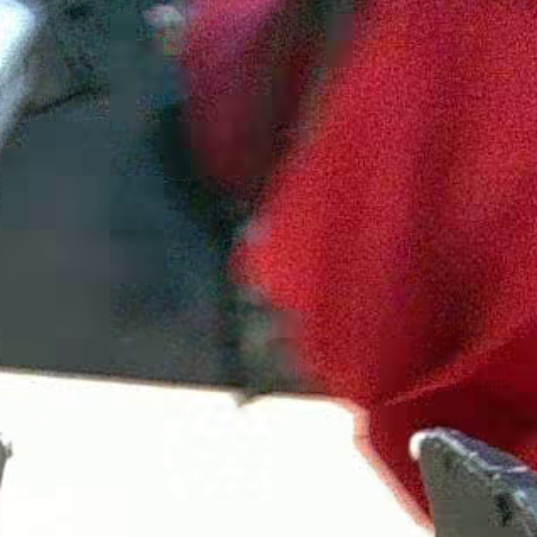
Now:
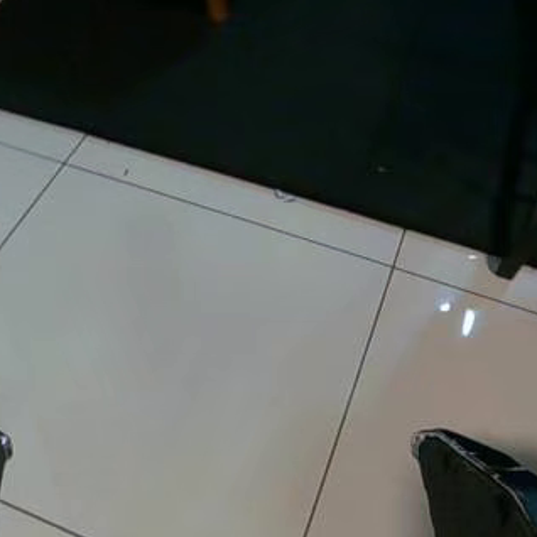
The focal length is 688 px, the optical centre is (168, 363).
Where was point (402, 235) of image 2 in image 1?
[160, 390]
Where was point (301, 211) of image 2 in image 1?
[67, 389]
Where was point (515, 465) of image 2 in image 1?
on the gripper
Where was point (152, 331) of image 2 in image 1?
out of view
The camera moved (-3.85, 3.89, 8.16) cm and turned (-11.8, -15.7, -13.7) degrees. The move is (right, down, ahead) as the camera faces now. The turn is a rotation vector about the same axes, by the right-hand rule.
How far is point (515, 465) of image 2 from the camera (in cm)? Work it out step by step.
In image 1: it moves with the camera, so can't triangulate
Depth ≈ 9.2 cm
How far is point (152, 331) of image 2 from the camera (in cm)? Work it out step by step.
In image 1: out of view, so can't triangulate
Depth ≈ 95.2 cm
